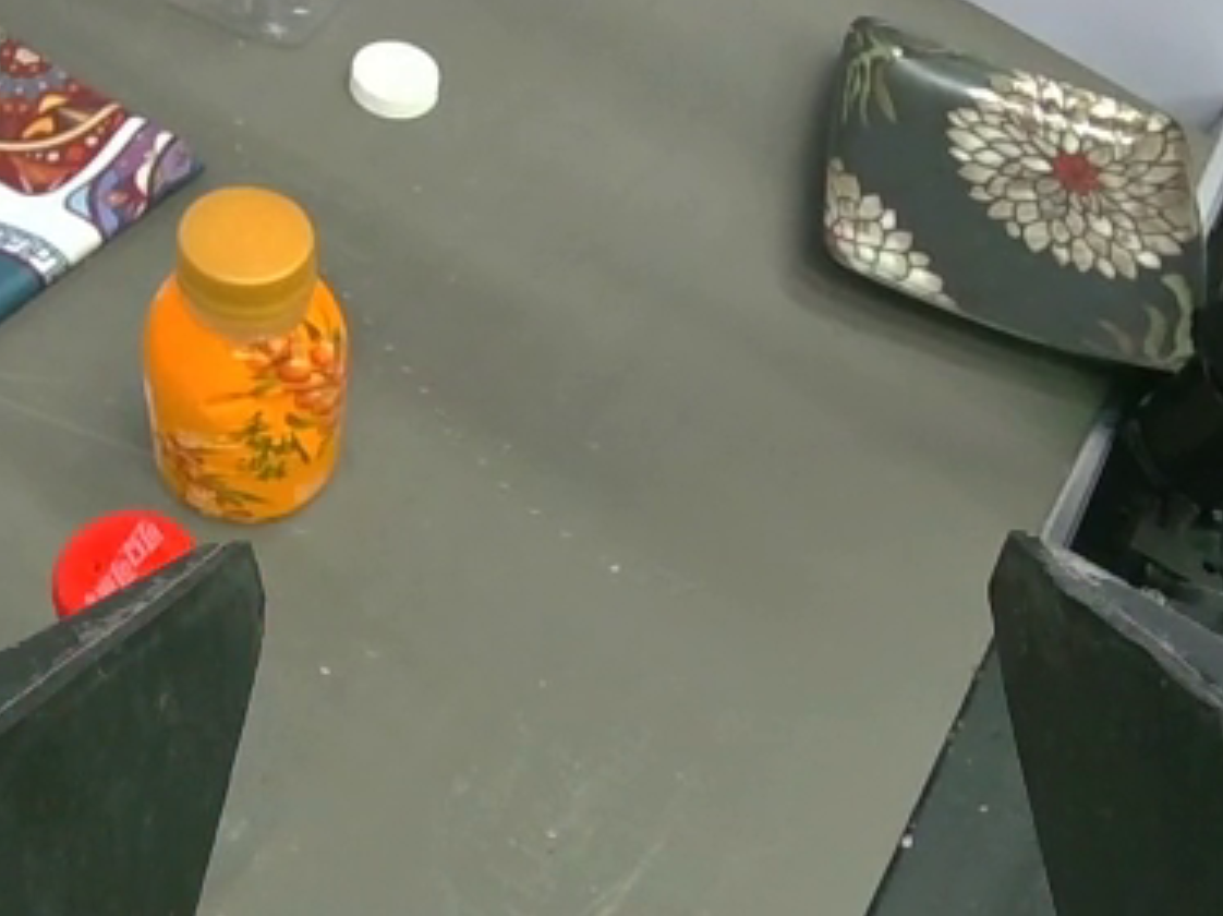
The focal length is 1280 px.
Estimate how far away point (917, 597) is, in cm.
49.6
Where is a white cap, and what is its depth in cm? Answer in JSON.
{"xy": [394, 80], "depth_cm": 58.4}
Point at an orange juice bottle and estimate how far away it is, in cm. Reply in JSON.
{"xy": [243, 332], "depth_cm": 37.5}
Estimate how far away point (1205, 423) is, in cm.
51.0
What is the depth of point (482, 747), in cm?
42.1
